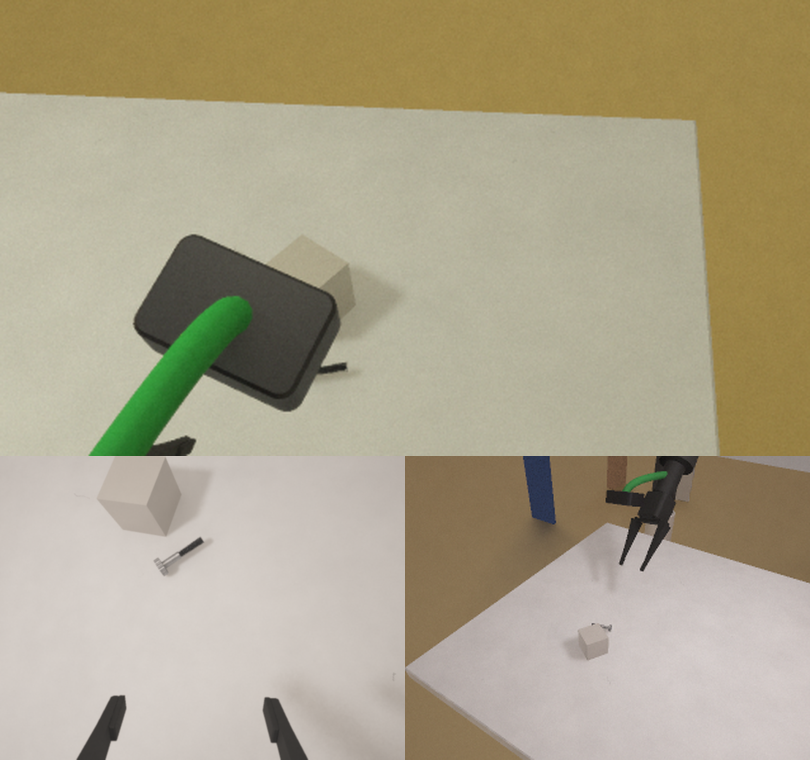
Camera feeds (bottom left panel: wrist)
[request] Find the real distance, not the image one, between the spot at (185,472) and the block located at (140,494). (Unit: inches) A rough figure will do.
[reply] 3 inches
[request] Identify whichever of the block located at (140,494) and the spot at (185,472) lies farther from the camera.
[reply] the spot at (185,472)
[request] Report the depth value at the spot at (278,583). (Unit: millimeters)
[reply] 210 millimeters
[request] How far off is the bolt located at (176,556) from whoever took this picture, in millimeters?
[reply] 224 millimeters
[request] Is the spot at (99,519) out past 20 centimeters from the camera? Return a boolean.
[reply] true
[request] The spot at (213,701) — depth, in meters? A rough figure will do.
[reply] 0.20 meters
